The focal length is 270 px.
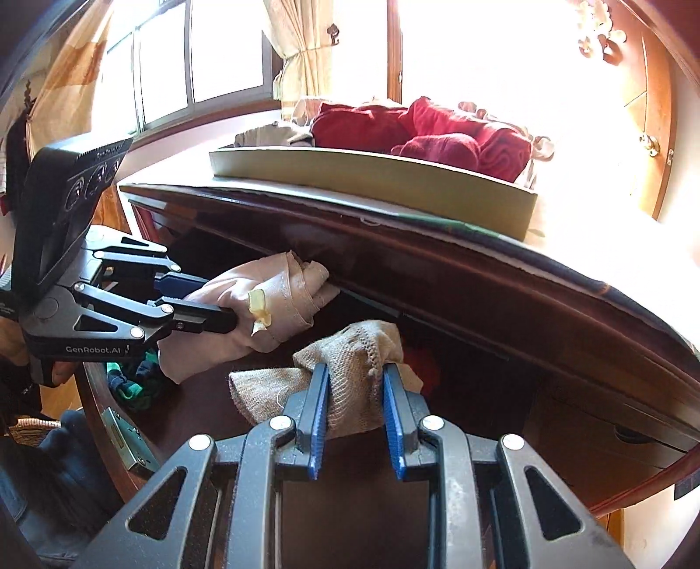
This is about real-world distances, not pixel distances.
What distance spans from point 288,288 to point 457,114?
220 mm

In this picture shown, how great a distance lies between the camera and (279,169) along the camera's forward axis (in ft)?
0.68

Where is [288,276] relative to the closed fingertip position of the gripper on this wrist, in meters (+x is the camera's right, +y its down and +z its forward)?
(-0.046, -0.054, 0.056)

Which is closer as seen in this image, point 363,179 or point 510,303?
point 510,303

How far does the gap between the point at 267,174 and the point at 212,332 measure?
0.15 m

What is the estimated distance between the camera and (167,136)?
113.2 centimetres

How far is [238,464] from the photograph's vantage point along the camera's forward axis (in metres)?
0.06

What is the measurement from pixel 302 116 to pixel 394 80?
1013mm

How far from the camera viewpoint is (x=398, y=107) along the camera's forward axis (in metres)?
0.27

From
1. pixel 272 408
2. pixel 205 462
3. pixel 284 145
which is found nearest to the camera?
pixel 205 462

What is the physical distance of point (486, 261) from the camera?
0.12 m

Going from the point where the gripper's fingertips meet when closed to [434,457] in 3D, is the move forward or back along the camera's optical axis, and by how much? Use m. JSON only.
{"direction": "back", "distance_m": 0.067}

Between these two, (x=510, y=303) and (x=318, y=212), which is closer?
(x=510, y=303)

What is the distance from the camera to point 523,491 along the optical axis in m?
0.04

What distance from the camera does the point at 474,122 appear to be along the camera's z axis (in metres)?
0.18

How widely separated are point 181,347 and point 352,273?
13.8cm

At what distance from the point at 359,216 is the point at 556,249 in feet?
0.38

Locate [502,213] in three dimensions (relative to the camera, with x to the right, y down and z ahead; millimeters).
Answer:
(83, -49, 129)

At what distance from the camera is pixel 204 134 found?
3.718 feet

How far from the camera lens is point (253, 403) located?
0.11 meters

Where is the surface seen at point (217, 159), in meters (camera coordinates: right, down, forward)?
(-0.155, -0.162, 0.248)

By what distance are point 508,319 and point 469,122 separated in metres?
0.17

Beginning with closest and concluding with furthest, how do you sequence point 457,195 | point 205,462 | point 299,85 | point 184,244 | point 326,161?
point 205,462
point 457,195
point 326,161
point 184,244
point 299,85

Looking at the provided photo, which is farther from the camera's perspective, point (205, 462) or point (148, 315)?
point (148, 315)

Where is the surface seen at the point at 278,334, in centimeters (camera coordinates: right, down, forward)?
(-5.1, 2.3, 18.1)

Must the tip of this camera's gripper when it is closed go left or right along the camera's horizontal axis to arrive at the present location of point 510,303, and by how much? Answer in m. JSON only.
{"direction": "right", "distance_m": 0.084}

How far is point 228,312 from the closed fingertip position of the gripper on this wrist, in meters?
0.10
